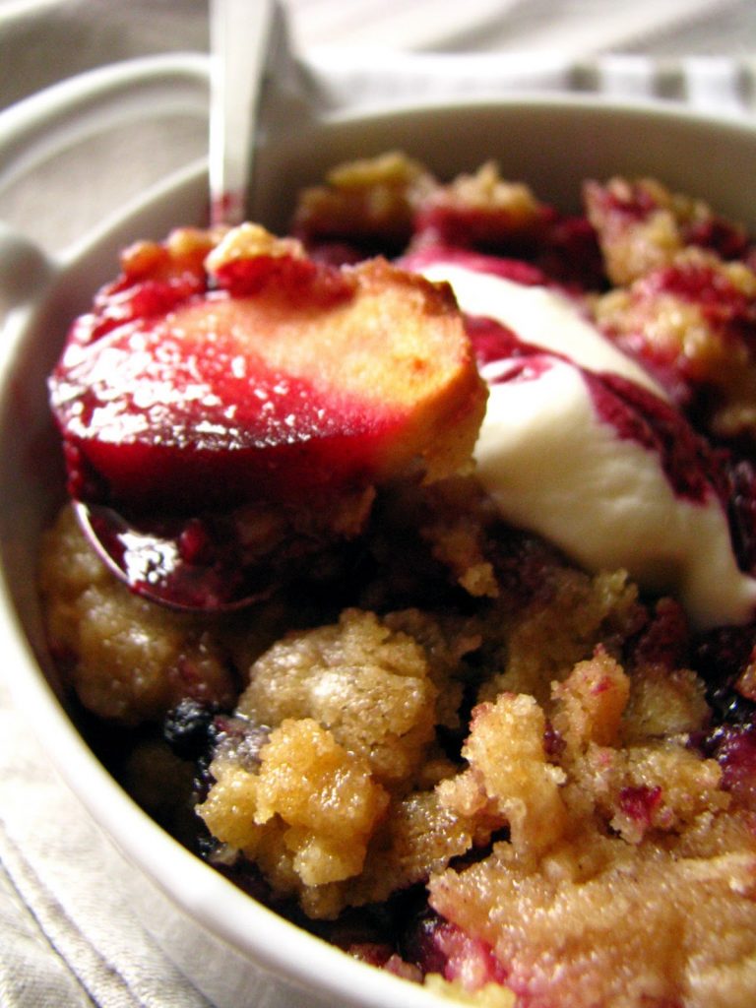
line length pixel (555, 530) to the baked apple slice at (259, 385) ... 4.2 centimetres
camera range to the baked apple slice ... 18.8 centimetres
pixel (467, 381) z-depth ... 18.0 centimetres
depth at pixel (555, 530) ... 19.3 centimetres
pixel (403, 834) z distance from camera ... 16.9 centimetres
